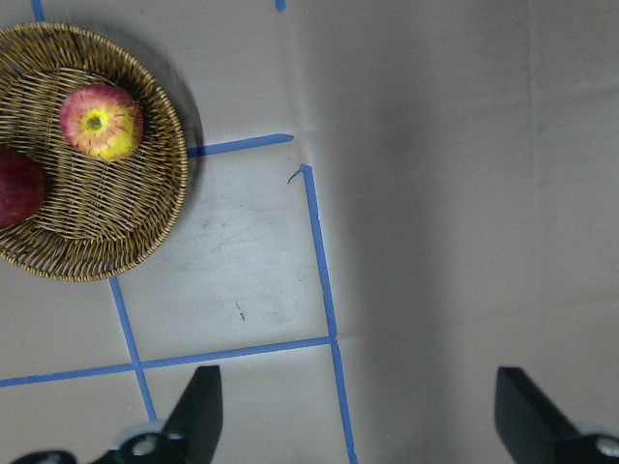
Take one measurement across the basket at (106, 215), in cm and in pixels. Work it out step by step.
True size ≈ 23.9 cm
Opposite edges: (94, 34), (94, 279)
Apparent size = 279 - 34 = 245 px
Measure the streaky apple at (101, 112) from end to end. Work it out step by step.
True size ≈ 6.6 cm
Opposite edges: (101, 84), (101, 159)
Apparent size = 159 - 84 = 75 px
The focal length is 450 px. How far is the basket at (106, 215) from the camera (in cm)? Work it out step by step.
Depth = focal length × true size / apparent size = 450 × 23.9 / 245 = 43.9 cm
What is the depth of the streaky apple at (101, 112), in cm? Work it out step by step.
Depth = focal length × true size / apparent size = 450 × 6.6 / 75 = 39.6 cm
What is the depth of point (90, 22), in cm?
43.9
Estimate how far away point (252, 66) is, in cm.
44.8
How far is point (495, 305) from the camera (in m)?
0.509
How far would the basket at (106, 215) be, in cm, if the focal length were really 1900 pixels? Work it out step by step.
Depth = focal length × true size / apparent size = 1900 × 23.9 / 245 = 185.3 cm
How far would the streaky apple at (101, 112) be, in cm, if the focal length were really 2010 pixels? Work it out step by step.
Depth = focal length × true size / apparent size = 2010 × 6.6 / 75 = 176.9 cm
